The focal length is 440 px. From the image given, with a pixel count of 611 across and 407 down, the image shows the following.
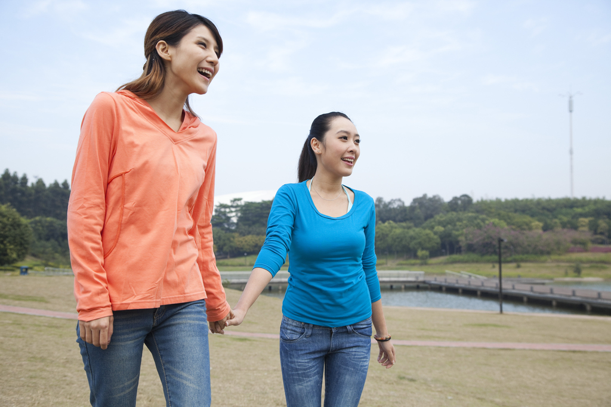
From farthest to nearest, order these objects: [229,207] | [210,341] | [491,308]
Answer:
[229,207] → [491,308] → [210,341]

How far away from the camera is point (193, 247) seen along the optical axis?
176 centimetres

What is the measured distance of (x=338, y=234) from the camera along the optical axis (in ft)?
6.51

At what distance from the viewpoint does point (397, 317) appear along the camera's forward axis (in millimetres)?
18875

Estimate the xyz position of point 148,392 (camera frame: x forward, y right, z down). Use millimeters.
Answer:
(4676, -1667, 2020)

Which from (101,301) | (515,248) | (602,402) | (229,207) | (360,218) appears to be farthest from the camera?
(229,207)

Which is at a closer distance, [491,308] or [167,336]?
[167,336]

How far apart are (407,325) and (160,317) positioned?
16155 millimetres

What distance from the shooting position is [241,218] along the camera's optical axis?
74062mm

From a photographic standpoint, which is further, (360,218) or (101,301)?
(360,218)

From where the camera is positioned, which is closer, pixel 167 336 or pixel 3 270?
pixel 167 336

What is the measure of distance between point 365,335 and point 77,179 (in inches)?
54.2

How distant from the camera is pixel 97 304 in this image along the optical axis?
142 cm

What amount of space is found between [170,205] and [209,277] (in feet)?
1.33

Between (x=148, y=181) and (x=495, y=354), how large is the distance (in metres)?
11.7

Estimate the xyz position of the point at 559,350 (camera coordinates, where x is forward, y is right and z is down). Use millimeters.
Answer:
(12055, 6968, 4029)

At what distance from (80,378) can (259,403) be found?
2219mm

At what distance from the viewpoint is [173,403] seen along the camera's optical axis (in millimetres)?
1582

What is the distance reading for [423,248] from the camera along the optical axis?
71000 millimetres

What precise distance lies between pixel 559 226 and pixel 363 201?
80.2 metres

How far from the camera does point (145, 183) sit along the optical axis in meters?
1.57

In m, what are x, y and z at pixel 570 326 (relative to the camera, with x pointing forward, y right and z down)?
(17.62, 10.62, 4.93)

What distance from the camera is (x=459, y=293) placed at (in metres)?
39.8
